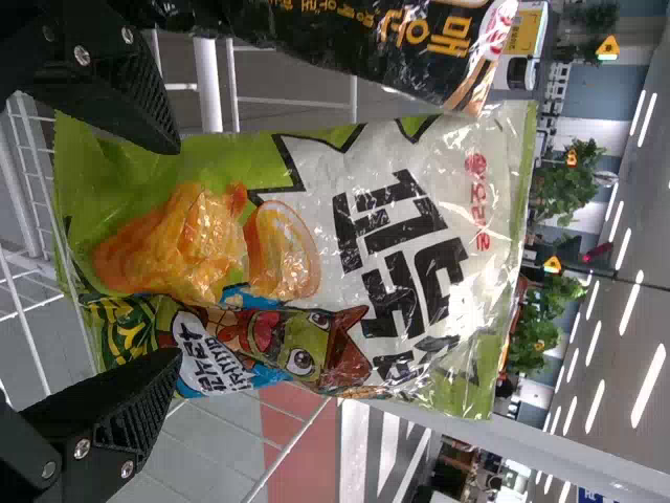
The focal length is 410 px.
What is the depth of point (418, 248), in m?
0.183
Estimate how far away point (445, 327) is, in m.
0.195
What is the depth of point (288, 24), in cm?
16.0
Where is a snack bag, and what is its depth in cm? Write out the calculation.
Pixel: (340, 261)
Endpoints: (69, 259), (519, 259)
Apparent size = 519 − 69 = 450 px
Real size ≈ 20.7 cm
Depth = focal length × real size / apparent size = 410 × 20.7 / 450 = 18.9 cm
